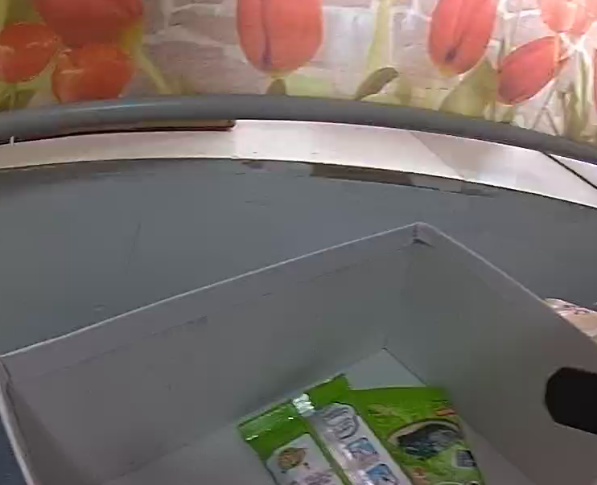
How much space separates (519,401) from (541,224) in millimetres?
230

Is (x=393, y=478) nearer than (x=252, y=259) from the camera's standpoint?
Yes

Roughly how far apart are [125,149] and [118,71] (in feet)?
0.292

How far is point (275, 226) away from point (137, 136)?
14.4cm

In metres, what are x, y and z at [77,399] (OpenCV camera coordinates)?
(-0.108, 0.072, 0.214)

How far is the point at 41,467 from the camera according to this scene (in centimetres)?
21.5

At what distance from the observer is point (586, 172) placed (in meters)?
0.549

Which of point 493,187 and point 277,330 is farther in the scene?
point 493,187

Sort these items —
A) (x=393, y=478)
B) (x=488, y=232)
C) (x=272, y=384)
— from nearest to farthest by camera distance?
(x=393, y=478)
(x=272, y=384)
(x=488, y=232)

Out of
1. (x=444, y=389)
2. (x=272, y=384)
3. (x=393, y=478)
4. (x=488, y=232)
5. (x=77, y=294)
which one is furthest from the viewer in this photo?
(x=488, y=232)

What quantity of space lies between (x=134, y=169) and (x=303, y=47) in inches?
6.18

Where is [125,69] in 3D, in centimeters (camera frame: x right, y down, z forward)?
(-11.1, -12.3, 30.8)

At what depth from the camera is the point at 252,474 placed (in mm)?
277

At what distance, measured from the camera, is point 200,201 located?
39.4 cm

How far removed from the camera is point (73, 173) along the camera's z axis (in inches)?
14.20

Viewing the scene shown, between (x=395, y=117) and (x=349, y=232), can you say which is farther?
(x=349, y=232)

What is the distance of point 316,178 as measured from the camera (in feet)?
1.329

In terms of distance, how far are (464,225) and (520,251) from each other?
7.8 cm

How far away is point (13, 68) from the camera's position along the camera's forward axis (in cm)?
28.1

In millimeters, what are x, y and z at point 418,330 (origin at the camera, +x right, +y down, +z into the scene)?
(92, 65, 365)

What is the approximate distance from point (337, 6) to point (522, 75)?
0.178 metres

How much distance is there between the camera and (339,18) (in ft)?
1.086

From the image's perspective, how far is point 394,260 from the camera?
1.125ft
